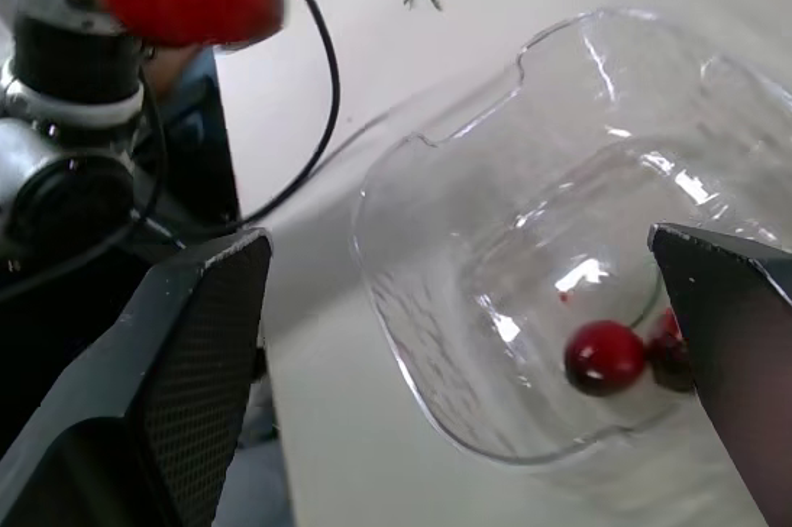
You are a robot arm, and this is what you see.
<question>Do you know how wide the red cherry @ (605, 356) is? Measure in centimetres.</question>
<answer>Edge to edge, the red cherry @ (605, 356) spans 2.9 cm.</answer>
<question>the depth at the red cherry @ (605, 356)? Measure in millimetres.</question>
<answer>Looking through the camera, the red cherry @ (605, 356) is about 215 mm away.</answer>
